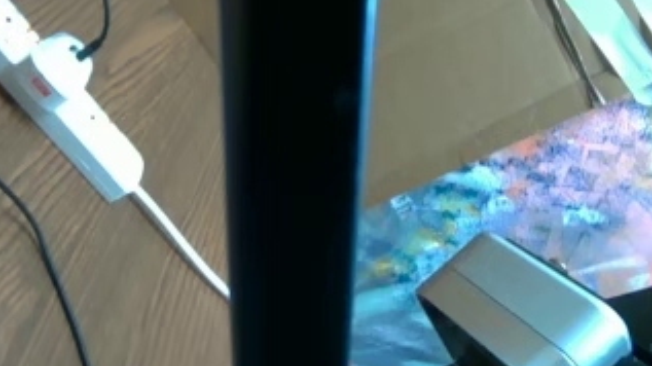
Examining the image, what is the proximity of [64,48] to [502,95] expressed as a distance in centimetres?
63.9

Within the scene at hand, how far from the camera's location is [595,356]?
5.26 inches

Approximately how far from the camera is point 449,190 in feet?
3.493

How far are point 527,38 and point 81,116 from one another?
62.5cm

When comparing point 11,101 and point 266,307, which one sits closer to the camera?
point 266,307

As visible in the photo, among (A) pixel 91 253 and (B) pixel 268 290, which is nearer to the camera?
(B) pixel 268 290

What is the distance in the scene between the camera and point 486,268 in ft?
0.502

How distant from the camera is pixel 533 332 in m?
0.140

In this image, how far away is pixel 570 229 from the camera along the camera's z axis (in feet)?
3.582

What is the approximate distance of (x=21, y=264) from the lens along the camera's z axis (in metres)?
0.485

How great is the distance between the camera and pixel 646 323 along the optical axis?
140mm

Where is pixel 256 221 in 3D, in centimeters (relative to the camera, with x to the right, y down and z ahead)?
(-0.5, 0.3, 5.1)

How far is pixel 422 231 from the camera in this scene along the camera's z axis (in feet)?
3.630

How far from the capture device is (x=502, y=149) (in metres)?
1.019

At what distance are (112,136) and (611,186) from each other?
777 mm

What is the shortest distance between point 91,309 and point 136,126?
0.782 feet

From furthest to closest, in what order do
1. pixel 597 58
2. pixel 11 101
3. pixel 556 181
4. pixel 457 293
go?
pixel 556 181, pixel 597 58, pixel 11 101, pixel 457 293

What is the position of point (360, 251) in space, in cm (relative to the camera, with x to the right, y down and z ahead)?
(5.7, 11.6, 113.1)

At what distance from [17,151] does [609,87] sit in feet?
2.609

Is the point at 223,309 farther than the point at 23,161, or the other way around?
the point at 223,309

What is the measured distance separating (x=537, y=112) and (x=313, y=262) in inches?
39.05

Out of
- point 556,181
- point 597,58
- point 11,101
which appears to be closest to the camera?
point 11,101

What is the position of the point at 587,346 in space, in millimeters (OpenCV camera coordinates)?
(51, 32, 134)
